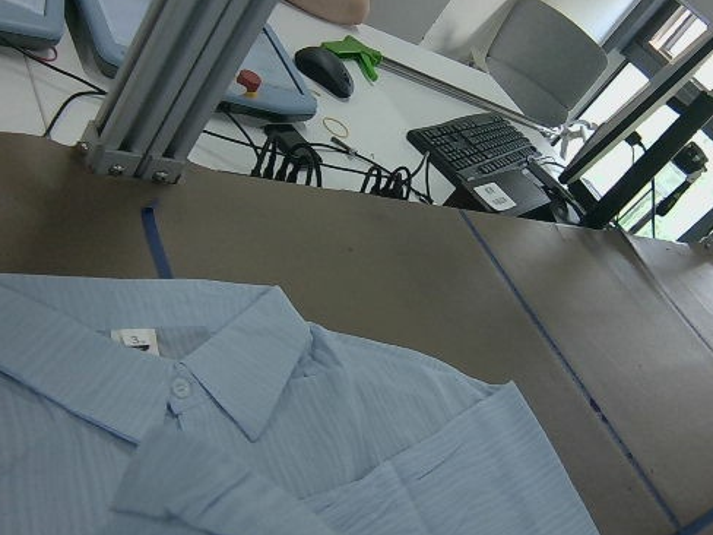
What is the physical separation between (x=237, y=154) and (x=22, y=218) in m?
0.41

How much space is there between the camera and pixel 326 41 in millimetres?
1228

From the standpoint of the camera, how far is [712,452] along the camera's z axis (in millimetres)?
717

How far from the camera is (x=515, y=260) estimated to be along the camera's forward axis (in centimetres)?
77.5

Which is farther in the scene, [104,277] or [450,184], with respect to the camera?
[450,184]

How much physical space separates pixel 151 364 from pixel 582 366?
1.503 feet

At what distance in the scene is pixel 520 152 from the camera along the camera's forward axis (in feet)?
4.44

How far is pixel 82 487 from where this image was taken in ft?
1.07

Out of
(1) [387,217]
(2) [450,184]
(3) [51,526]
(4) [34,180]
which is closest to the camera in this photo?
(3) [51,526]

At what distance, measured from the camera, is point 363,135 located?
1035mm

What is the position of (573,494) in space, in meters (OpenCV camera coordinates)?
(0.163, 0.171, 0.507)

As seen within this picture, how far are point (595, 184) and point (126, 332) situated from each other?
100.8 cm

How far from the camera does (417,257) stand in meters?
0.65

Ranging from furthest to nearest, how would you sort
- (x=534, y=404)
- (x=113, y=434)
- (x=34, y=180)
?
(x=534, y=404) > (x=34, y=180) > (x=113, y=434)

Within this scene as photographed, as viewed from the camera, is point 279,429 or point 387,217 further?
point 387,217

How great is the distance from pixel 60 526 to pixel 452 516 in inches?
9.36

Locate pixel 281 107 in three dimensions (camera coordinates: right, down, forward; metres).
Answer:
(-0.097, -0.207, 0.880)

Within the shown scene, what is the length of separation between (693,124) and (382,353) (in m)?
0.84

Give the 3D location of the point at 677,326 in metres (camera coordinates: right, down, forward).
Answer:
(0.450, 0.083, 0.931)

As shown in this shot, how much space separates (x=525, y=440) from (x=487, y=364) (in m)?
0.08

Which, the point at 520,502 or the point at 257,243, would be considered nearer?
the point at 520,502

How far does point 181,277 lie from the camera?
1.509 ft

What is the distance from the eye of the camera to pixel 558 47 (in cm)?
237.7
